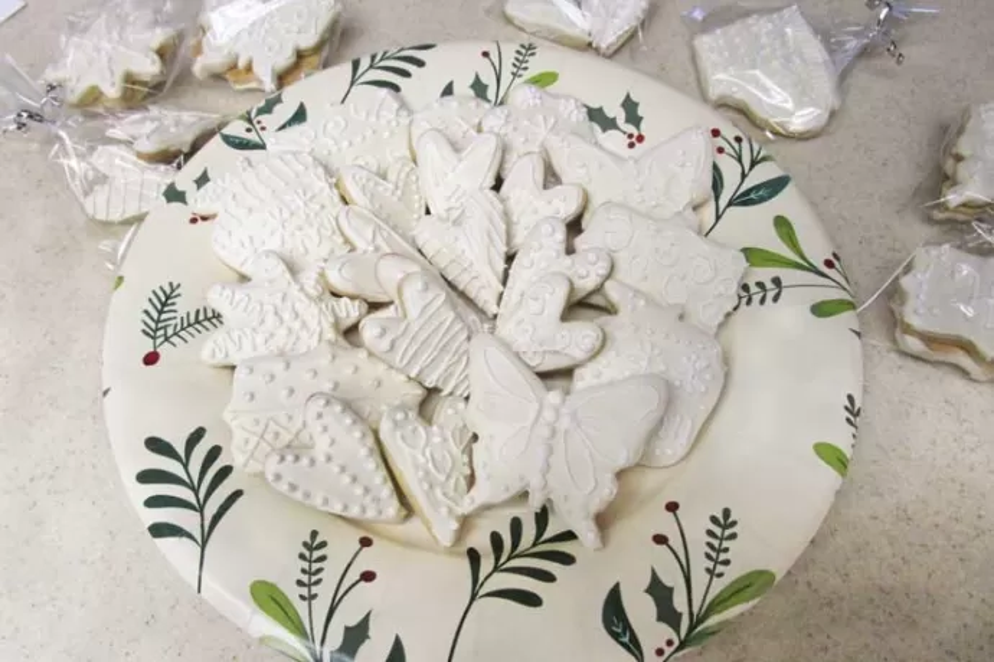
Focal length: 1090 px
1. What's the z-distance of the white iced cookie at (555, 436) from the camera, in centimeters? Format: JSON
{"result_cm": 48.5}
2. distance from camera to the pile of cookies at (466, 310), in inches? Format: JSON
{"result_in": 21.2}
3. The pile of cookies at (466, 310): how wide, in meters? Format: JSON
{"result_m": 0.253}
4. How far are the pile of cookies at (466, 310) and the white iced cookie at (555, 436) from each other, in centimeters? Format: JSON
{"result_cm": 8.8}
